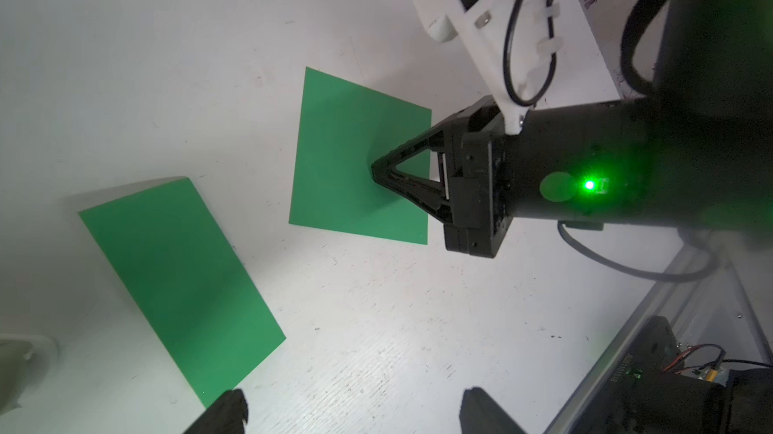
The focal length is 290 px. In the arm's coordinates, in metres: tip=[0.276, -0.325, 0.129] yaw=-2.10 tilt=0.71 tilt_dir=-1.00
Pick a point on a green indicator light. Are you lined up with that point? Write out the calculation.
Green indicator light: at (590, 185)
Going straight down, the gripper lands at: (296, 341)
Offset right in the image ≈ 0.115 m
Offset up in the image ≈ 0.079 m
Image right, in the arm's axes = (cos(yaw), sin(yaw)) = (cos(-2.10), sin(-2.10)) = (-0.505, -0.863)
Image up, in the arm's axes = (-sin(yaw), cos(yaw)) = (0.863, -0.505)
Move = offset right * image right + offset up * image up = 0.115 * (-0.505, -0.863) + 0.079 * (0.863, -0.505) = (0.010, -0.139) m
Target = tip + move = (0.276, -0.325) + (0.010, -0.139) = (0.286, -0.464) m
Length of the move = sqrt(0.010^2 + (-0.139)^2) = 0.139 m
Lined up (within 0.02 m)? 0.139 >= 0.02, so no
